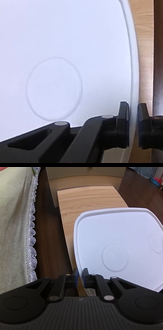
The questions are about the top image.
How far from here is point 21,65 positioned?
19.7 centimetres

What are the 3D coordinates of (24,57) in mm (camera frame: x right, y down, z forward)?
(-56, -21, 197)

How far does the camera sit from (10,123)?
0.615 feet

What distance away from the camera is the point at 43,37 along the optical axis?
19.4 centimetres

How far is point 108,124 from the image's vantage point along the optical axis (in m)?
0.100

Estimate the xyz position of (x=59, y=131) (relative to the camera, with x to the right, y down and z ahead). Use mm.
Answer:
(-10, 20, 86)

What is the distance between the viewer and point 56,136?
8.2 cm

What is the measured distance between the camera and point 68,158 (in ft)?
0.219

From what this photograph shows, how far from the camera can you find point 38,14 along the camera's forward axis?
0.205 meters

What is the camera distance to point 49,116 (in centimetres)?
17.5

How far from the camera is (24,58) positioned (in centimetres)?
19.7
